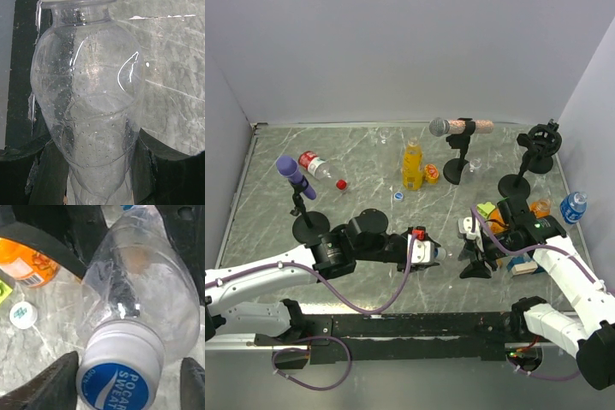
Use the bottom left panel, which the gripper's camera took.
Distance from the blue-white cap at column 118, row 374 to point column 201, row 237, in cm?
The distance is about 11.2 cm.
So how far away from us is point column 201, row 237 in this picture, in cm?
Estimated at 21.2 cm.
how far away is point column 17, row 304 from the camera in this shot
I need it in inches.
Around 18.2 in.
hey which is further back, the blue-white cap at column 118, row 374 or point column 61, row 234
Point column 61, row 234 is the farther one.
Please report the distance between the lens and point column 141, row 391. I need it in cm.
Its depth is about 13.3 cm.
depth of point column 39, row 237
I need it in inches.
That's 7.5 in.
